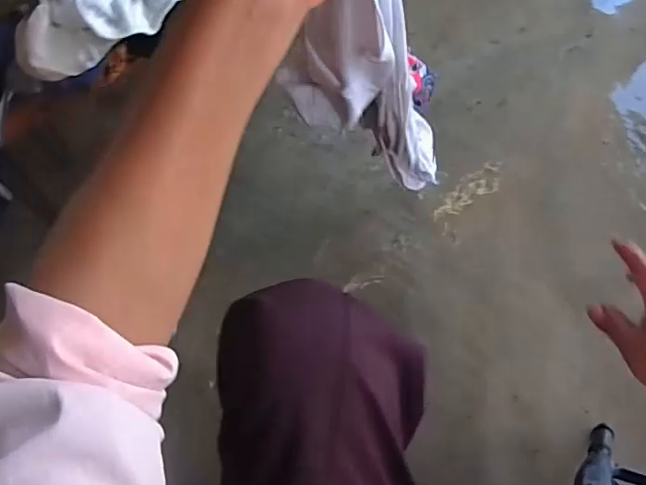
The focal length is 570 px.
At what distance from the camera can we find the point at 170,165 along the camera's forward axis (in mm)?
249

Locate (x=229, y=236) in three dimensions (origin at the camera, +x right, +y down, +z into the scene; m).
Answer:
(-0.170, -0.009, 1.029)

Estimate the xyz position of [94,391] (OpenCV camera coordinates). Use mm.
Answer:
(-101, 65, 228)

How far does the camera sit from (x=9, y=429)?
7.82 inches

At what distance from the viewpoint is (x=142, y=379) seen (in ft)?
0.863

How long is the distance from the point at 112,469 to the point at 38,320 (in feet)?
0.232

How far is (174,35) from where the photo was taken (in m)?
0.243

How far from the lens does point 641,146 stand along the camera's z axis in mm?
988

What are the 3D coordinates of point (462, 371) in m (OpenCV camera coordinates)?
(0.208, 0.200, 0.843)

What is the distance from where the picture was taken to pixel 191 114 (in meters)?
0.247

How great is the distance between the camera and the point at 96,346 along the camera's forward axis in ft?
0.789

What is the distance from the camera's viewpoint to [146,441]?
24.3cm

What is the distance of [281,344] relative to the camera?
39.6 cm
